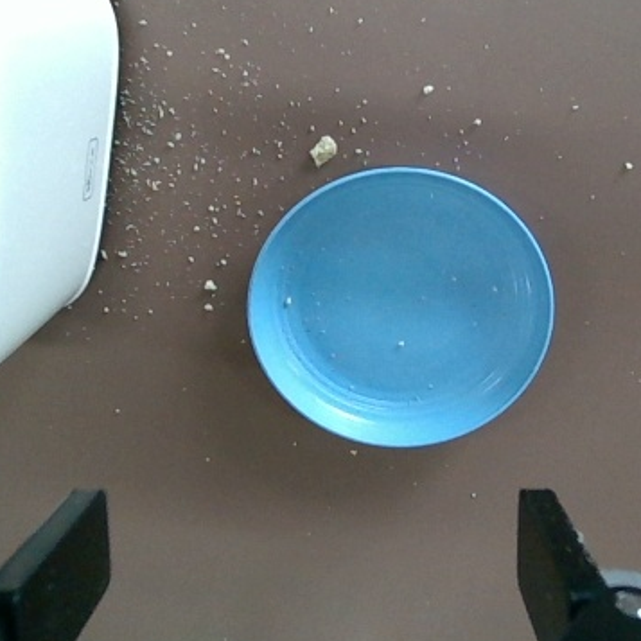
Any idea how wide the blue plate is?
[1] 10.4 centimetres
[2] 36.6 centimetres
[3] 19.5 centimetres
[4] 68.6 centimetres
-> 3
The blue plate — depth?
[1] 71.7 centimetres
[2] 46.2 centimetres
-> 2
